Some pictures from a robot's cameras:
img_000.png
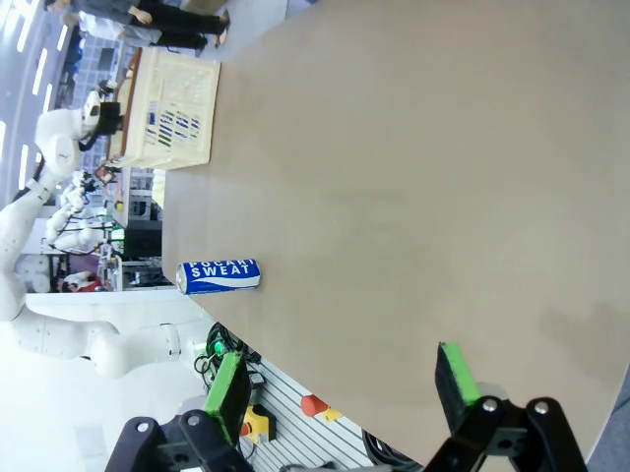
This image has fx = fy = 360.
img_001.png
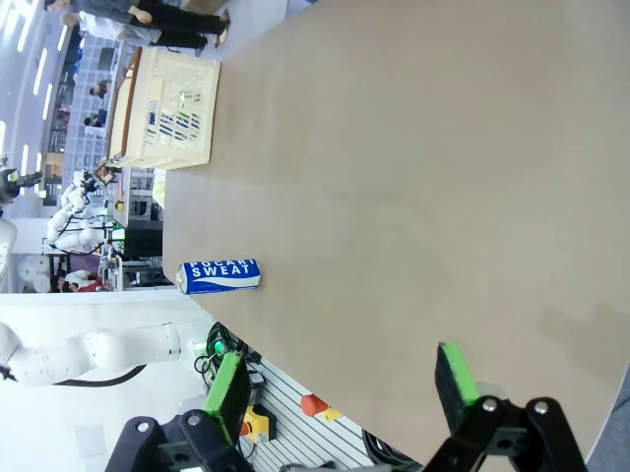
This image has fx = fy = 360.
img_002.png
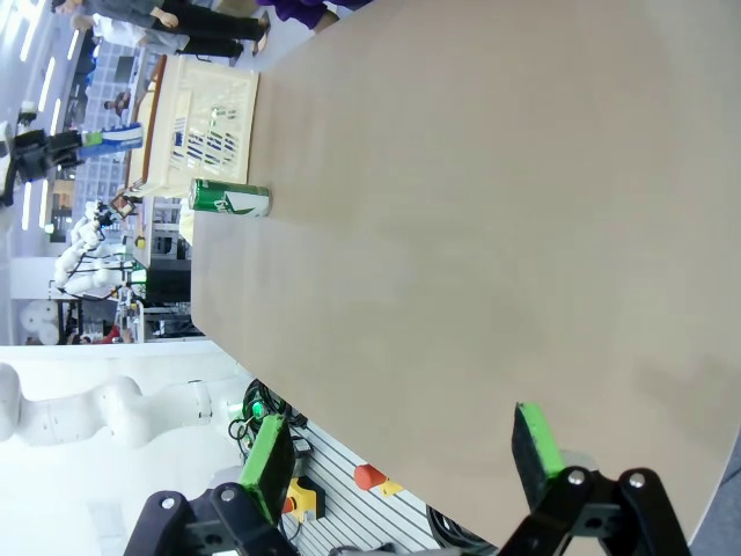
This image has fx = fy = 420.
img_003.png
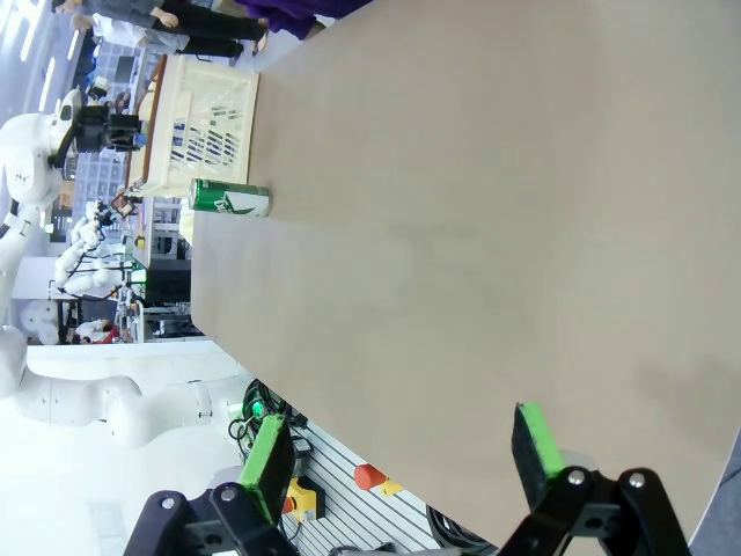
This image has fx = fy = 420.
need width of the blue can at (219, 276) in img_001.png Roughly 46 millimetres.
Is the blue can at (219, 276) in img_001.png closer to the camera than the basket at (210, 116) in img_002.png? Yes.
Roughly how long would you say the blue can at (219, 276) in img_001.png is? Roughly 128 millimetres.
